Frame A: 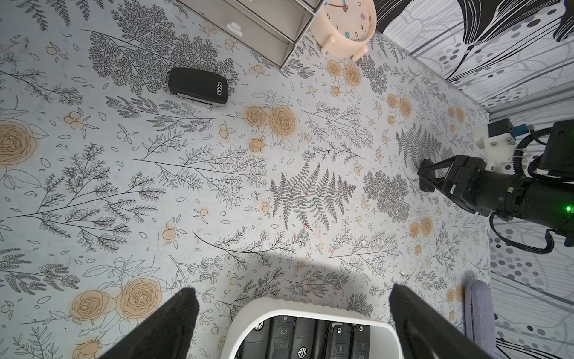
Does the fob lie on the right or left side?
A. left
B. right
A
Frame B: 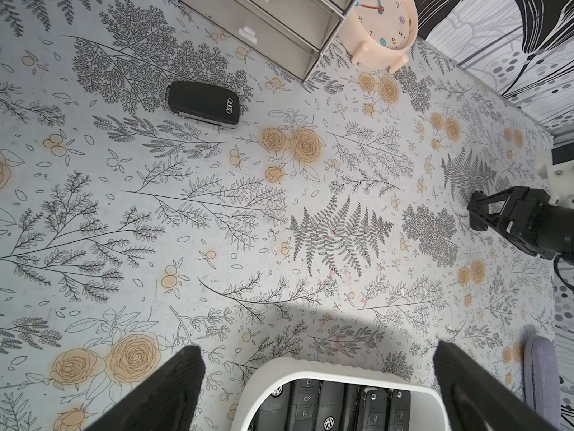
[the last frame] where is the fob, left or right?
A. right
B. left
B
